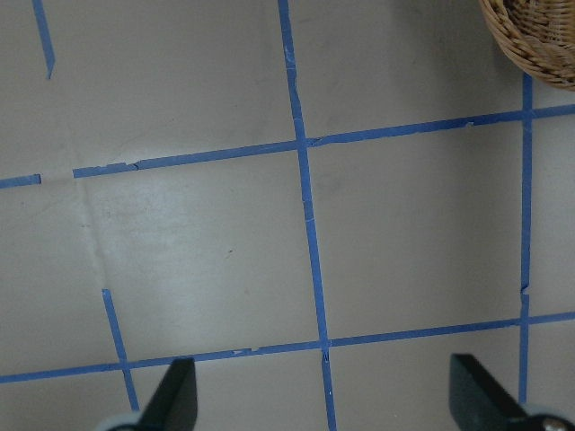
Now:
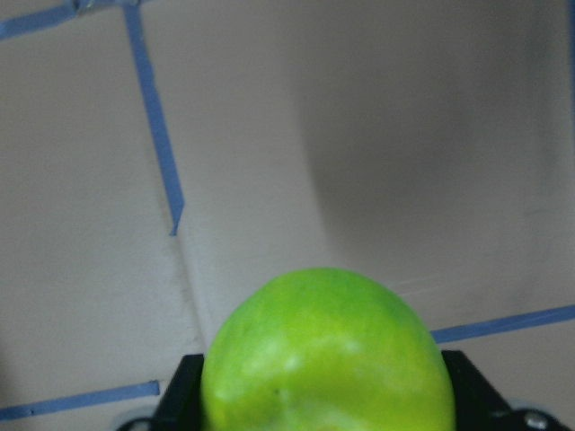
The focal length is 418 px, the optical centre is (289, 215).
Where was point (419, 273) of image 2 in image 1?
[195, 114]
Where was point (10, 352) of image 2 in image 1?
out of view
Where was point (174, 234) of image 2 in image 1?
[49, 78]
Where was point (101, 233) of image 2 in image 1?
[4, 75]
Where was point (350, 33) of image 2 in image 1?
out of view
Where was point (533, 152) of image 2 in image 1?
[259, 43]
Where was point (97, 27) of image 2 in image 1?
out of view
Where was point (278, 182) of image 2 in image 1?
[111, 50]
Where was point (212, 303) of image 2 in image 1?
[72, 126]
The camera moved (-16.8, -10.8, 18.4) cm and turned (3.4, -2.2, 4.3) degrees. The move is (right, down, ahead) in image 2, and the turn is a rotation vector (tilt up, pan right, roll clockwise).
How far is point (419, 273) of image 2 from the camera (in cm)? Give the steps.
Same point in image 1: (195, 114)
Lens distortion: small
With the camera's turn undone = (195, 114) rotated by (-3.4, 2.2, -4.3) degrees = (207, 147)
Parallax in x = 207 - 419 = -212 px
Pixels from centre = 207 - 289 = -82 px
Depth = (focal length * move right - pixels from centre * move ahead) / parallax = (418 * (-16.8) - (-82) * 18.4) / (-212) = (-7022.4 - (-1508.8)) / (-212) = -5513.6 / (-212) = 26.0 cm
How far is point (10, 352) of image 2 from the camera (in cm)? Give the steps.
Same point in image 1: out of view, so can't triangulate
Depth: about 28.2 cm
